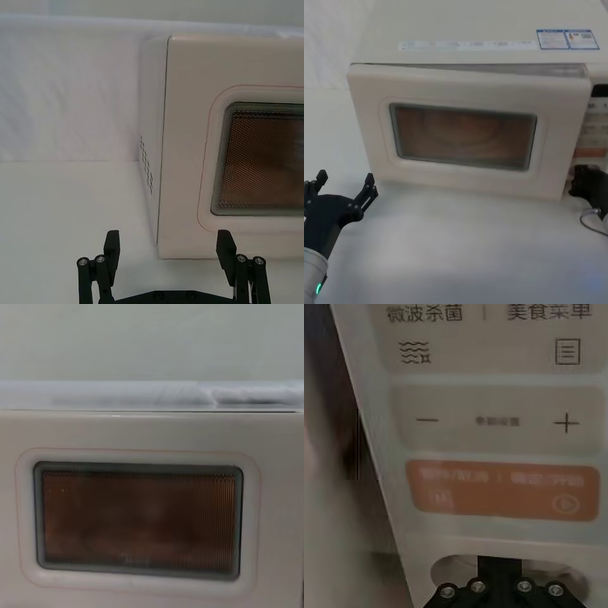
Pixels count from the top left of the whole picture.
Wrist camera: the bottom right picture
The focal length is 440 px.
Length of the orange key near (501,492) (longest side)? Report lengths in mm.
Roughly 59 mm at its longest.
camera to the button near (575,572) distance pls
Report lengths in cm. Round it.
It's roughly 15 cm from the lens.
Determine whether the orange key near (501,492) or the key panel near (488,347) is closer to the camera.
I'd say the key panel.
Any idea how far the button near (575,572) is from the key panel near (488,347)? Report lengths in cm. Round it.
I get 9 cm.
